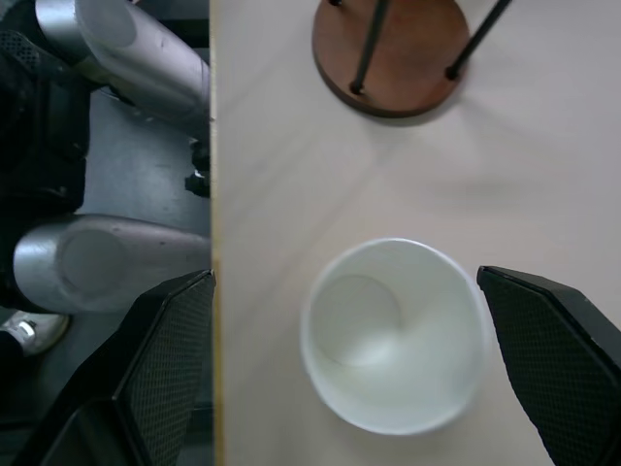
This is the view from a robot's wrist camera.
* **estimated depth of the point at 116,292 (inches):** 13.9
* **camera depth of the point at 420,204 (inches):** 9.6
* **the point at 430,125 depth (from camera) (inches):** 9.9
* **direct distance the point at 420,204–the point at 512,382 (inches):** 6.7
